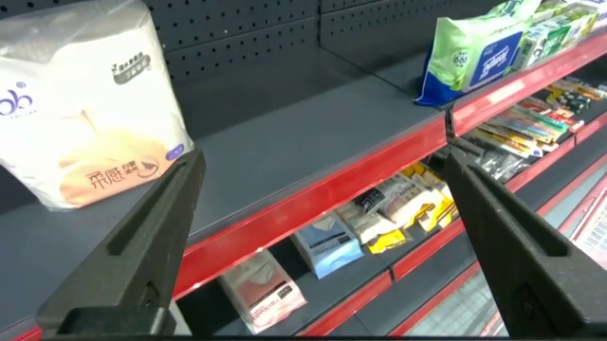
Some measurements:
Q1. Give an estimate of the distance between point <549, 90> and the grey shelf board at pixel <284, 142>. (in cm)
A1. 127.8

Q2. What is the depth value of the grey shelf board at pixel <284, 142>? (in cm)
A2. 38.8

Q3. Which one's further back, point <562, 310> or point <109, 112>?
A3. point <109, 112>

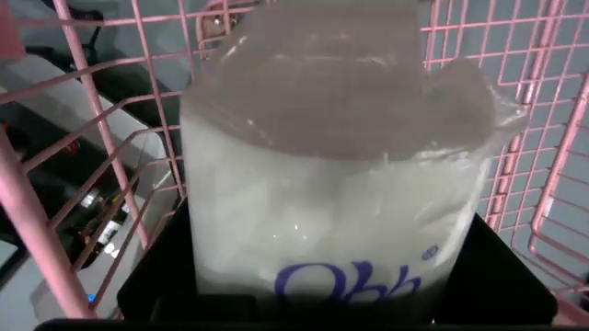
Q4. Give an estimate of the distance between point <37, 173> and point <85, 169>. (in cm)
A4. 9.6

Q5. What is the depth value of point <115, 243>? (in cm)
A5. 66.8

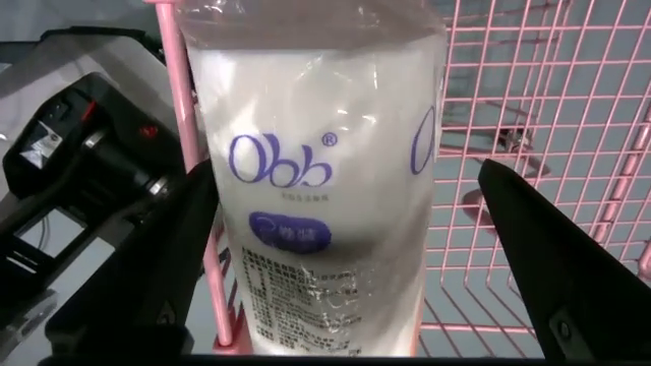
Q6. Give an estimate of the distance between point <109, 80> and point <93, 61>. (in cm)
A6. 3.8

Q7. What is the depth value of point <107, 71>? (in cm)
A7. 58.1

